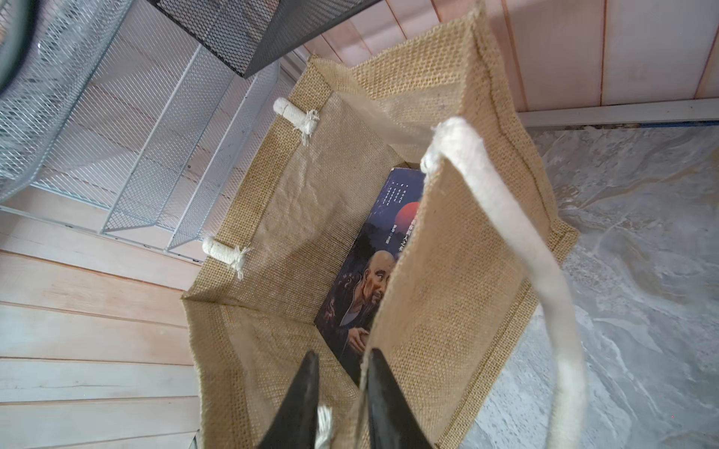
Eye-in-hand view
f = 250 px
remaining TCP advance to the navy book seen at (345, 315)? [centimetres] 13.6 cm
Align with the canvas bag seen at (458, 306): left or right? right
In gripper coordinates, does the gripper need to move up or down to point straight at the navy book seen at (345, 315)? down
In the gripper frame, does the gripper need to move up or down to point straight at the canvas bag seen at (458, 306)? down
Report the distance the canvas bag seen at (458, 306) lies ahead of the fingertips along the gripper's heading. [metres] 0.066 m
